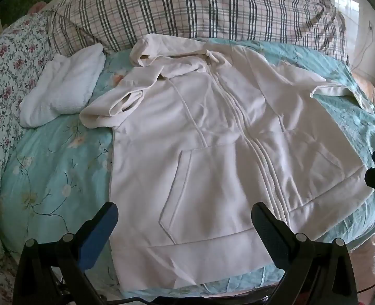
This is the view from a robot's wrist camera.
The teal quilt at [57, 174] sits 11.1 inches from the camera.
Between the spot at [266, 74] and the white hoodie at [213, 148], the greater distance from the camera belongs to the spot at [266, 74].
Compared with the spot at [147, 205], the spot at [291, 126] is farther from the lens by 2.6 inches.
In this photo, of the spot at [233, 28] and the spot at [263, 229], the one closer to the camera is the spot at [263, 229].
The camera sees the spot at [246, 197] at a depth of 9.2 inches.
